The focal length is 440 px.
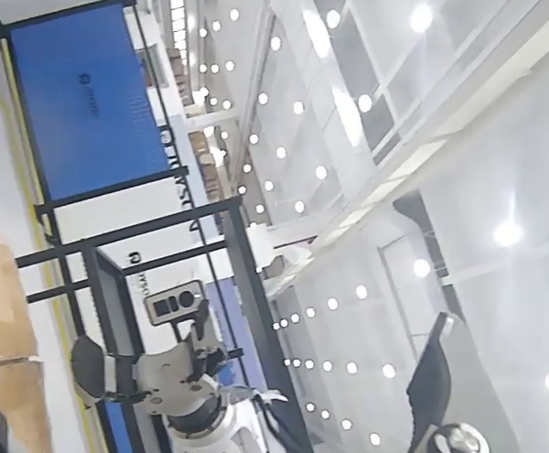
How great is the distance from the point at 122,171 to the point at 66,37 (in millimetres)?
1206

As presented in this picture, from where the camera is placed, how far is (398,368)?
227.43 inches

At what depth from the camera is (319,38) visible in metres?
5.273

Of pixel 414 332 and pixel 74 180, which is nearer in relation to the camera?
pixel 74 180

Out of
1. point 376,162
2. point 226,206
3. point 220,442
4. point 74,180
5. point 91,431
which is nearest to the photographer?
point 220,442

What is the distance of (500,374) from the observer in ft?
16.159

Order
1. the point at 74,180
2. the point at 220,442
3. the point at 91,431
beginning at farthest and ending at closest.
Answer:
the point at 74,180 > the point at 91,431 > the point at 220,442

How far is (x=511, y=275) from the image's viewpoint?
15.854 feet

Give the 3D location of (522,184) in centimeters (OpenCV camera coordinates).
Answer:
(248.6, -40.9, 474.7)

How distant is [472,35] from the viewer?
454.6cm

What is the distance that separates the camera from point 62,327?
2809 millimetres

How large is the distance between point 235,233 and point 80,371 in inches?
25.45

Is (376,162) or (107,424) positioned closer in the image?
(107,424)

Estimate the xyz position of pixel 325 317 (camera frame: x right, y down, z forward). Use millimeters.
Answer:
(765, 1350, 6571)

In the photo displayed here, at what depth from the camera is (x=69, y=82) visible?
3.337m

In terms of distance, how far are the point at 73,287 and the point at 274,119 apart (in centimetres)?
517.4

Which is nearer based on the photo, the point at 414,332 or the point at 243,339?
the point at 243,339

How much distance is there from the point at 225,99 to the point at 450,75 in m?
2.633

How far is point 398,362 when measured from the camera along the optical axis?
577.1 centimetres

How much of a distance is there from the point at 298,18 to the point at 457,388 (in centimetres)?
559.2

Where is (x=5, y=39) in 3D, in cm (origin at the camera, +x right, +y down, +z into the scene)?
(-207.4, -146.3, 337.7)

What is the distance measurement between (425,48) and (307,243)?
8.605 ft

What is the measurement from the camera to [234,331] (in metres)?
3.088
